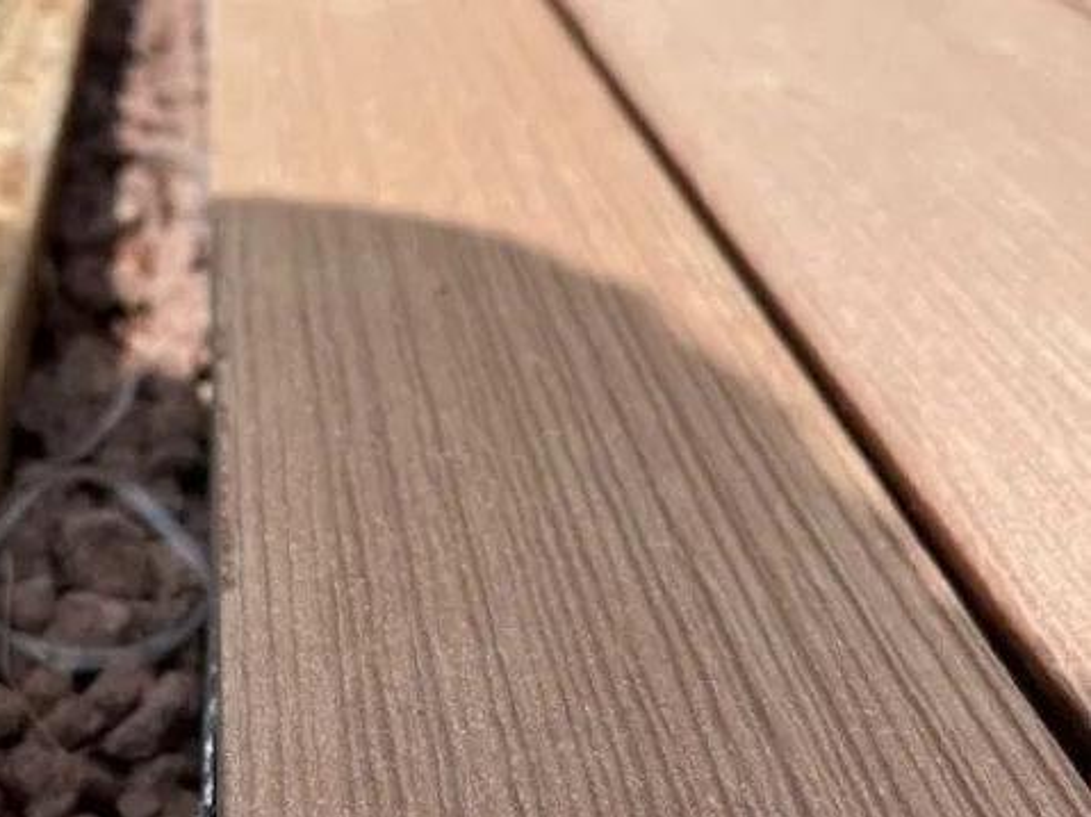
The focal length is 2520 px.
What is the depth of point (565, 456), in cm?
40.2
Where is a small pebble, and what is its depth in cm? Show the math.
Position in the image: (153, 718)
Edges: (112, 756), (194, 679)
Size in the image = √((194 − 112)² + (756 − 679)²) = 112 px
Real size ≈ 1.9 cm
Distance = focal length × real size / size in the image = 2520 × 1.9 / 112 = 42.8 cm
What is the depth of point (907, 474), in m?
0.395
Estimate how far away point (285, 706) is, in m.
0.356
